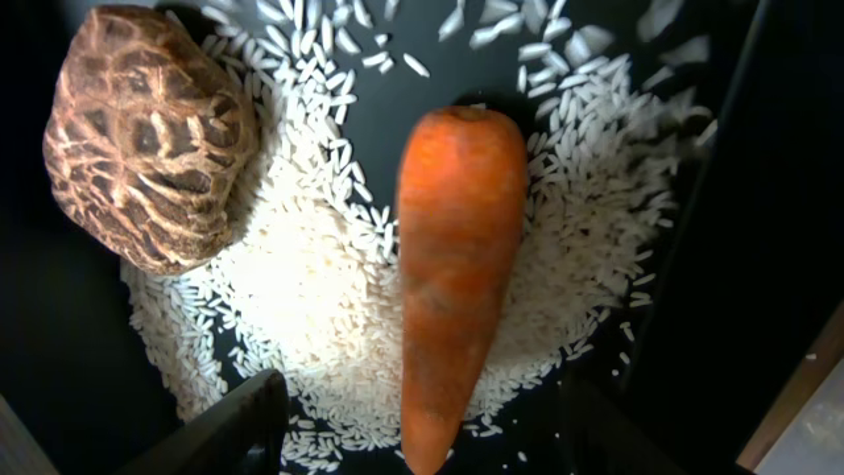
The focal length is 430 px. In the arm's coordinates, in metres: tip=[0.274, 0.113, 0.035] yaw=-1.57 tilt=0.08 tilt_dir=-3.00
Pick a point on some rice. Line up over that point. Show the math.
Rice: at (317, 290)
Where the gripper would land: (421, 332)
Offset right in the picture ≈ -0.033 m
Offset up in the picture ≈ -0.007 m, after correcting for the viewing angle (in raw pixels, the point is above the landing spot)
Picture right, in the arm's axes = (cos(yaw), sin(yaw)) = (cos(-1.57), sin(-1.57)) = (0.001, -1.000)
Picture up, in the arm's axes = (-sin(yaw), cos(yaw)) = (1.000, 0.001)
Move = offset right · picture right + offset up · picture up = -0.033 · (0.001, -1.000) + (-0.007) · (1.000, 0.001) = (-0.007, 0.033) m
Target = tip + move = (0.274, 0.113) + (-0.007, 0.033) = (0.267, 0.146) m
Distance to move = √((-0.007)² + 0.033²) = 0.034 m
Lined up to begin with (within 0.02 m)? 0.034 ≥ 0.02, so no
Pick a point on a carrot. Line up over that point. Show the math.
Carrot: at (454, 264)
Where the gripper would land: (421, 332)
Offset right in the picture ≈ 0.007 m
Offset up in the picture ≈ 0.023 m
Picture right, in the arm's axes = (cos(yaw), sin(yaw)) = (cos(-1.57), sin(-1.57)) = (0.001, -1.000)
Picture up, in the arm's axes = (-sin(yaw), cos(yaw)) = (1.000, 0.001)
Move = offset right · picture right + offset up · picture up = 0.007 · (0.001, -1.000) + 0.023 · (1.000, 0.001) = (0.023, -0.007) m
Target = tip + move = (0.274, 0.113) + (0.023, -0.007) = (0.297, 0.106) m
Distance to move = √(0.023² + (-0.007)²) = 0.024 m
Lined up to begin with (within 0.02 m)? 0.024 ≥ 0.02, so no
